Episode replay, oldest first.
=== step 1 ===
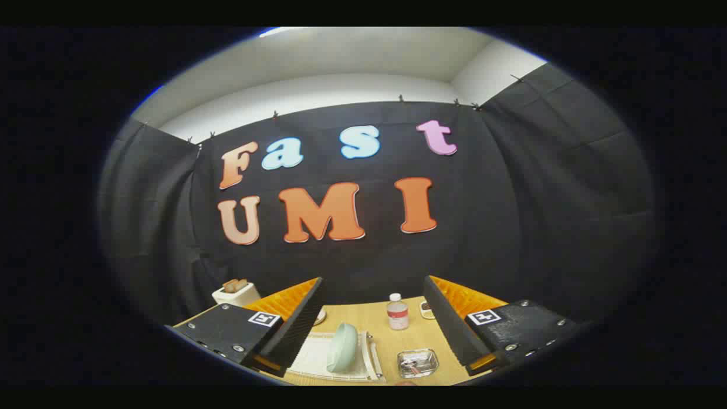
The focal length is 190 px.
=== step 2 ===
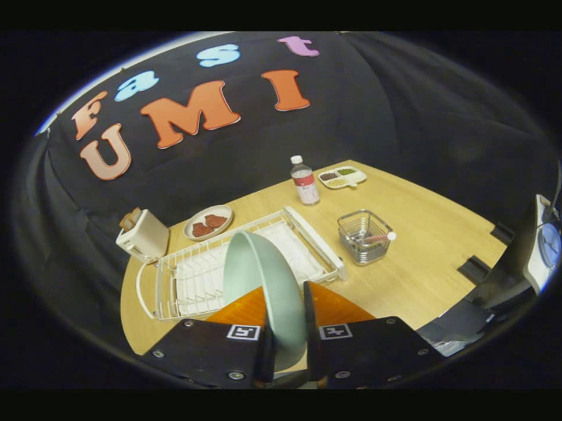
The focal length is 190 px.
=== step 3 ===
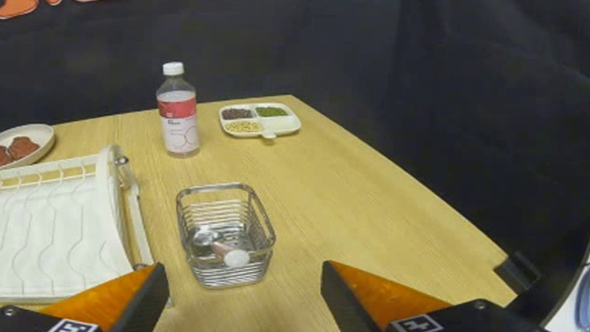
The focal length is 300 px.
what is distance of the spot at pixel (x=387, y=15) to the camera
79.2 cm.
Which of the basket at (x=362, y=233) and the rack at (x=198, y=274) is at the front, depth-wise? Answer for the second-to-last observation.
The basket.
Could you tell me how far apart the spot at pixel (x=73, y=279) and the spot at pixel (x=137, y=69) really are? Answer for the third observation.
62.1 cm.
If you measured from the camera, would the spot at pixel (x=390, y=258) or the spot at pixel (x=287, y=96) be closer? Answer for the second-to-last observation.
The spot at pixel (x=390, y=258).
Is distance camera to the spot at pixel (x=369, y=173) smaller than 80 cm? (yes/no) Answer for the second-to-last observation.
Yes.
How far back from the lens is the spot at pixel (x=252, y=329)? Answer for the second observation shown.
7.0 cm.
